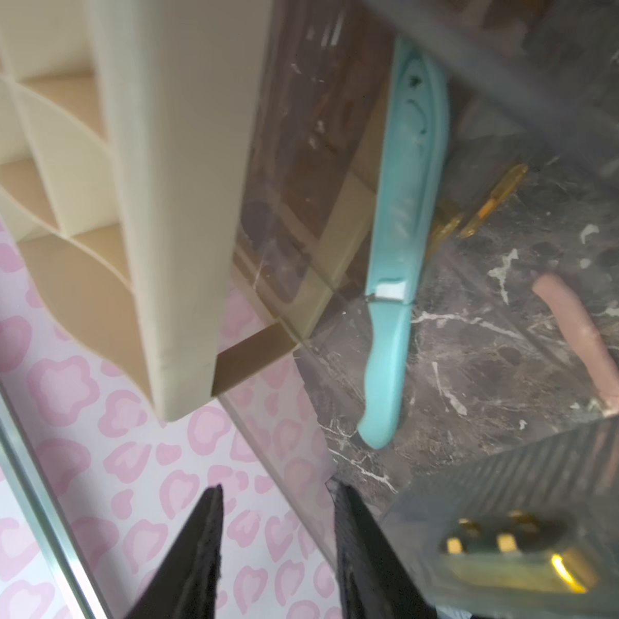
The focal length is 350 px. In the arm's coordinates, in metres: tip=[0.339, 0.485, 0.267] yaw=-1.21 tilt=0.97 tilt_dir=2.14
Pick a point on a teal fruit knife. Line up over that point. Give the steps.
Teal fruit knife: at (415, 140)
Going straight down, the gripper lands at: (617, 251)
Error right in the picture ≈ -0.034 m
Error up in the picture ≈ 0.073 m
Picture right, in the arm's axes = (cos(yaw), sin(yaw)) = (cos(-1.21), sin(-1.21)) = (0.353, -0.936)
Picture up, in the arm's axes = (-sin(yaw), cos(yaw)) = (0.936, 0.353)
Move = error right * picture right + error up * picture up = -0.034 * (0.353, -0.936) + 0.073 * (0.936, 0.353) = (0.056, 0.058) m
New position = tip + move = (0.339, 0.485) + (0.056, 0.058) = (0.395, 0.543) m
Length of the move = sqrt(0.056^2 + 0.058^2) = 0.081 m
Lined up before moving (within 0.02 m)? 0.081 >= 0.02, so no
